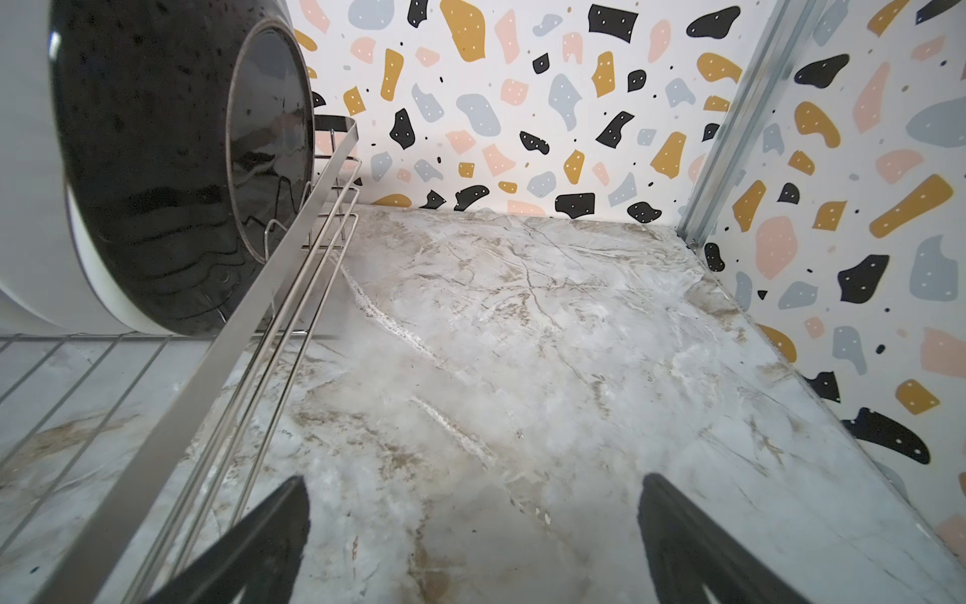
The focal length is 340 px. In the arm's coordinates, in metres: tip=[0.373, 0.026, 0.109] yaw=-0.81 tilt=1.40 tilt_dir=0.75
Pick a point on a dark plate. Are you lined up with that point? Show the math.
Dark plate: pixel (172, 172)
Spot straight below the gripper: (458, 603)
Offset right in the image ≈ -0.132 m
Offset up in the image ≈ 0.102 m
Image right, in the arm's axes = (cos(yaw), sin(yaw)) = (cos(-0.81), sin(-0.81)) = (0.689, -0.724)
Image up, in the arm's axes = (-sin(yaw), cos(yaw)) = (0.724, 0.689)
Move = offset right · image right + offset up · image up = -0.132 · (0.689, -0.724) + 0.102 · (0.724, 0.689) = (-0.017, 0.166) m
Goal = tip + move = (0.373, 0.026) + (-0.017, 0.166) = (0.356, 0.192) m
Length of the move = √((-0.017)² + 0.166²) = 0.167 m
Lined up (within 0.02 m)? 0.167 ≥ 0.02, so no
